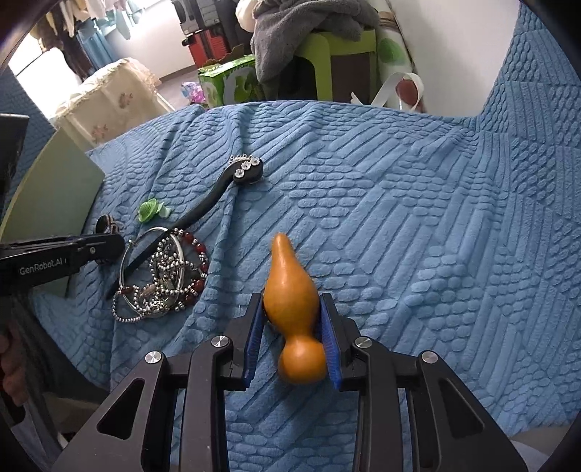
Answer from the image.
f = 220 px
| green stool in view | yes |
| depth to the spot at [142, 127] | 268 millimeters |
